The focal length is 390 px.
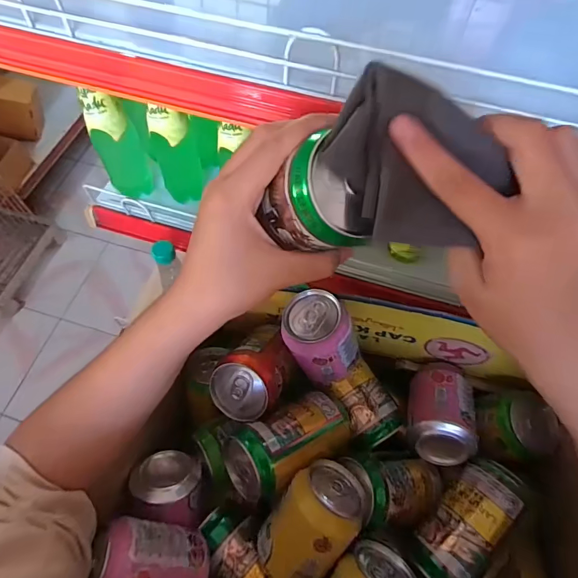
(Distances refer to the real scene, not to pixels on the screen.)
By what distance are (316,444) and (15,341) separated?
1170 mm

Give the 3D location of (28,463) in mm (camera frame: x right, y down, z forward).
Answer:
(-181, 121, 274)

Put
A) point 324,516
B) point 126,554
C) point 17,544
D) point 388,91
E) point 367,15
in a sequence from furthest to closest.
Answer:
point 367,15 → point 324,516 → point 126,554 → point 17,544 → point 388,91

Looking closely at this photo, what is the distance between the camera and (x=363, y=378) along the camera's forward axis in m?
0.412

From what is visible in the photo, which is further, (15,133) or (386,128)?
(15,133)

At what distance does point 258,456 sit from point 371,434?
0.126 metres

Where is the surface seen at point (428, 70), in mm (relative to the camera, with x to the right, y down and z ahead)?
(121, -190, 342)

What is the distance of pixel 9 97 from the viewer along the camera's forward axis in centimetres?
119.6

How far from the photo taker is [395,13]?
0.504 m

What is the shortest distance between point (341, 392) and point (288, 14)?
0.492 m

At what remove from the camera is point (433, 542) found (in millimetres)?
340

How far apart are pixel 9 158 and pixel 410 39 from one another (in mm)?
1184

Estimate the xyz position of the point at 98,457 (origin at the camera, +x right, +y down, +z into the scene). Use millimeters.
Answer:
(-144, 127, 297)

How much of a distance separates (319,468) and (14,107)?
143.7cm

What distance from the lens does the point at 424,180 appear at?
0.640 ft

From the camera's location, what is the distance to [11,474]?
0.275 metres

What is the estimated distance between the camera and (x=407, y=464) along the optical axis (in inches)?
14.95

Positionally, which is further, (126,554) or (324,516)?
(324,516)

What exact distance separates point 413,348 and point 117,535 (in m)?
0.319

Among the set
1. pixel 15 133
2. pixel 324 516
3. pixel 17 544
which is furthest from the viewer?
pixel 15 133

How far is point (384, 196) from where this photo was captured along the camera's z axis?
19.8cm

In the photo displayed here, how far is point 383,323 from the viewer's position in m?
0.413

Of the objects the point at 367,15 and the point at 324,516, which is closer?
the point at 324,516
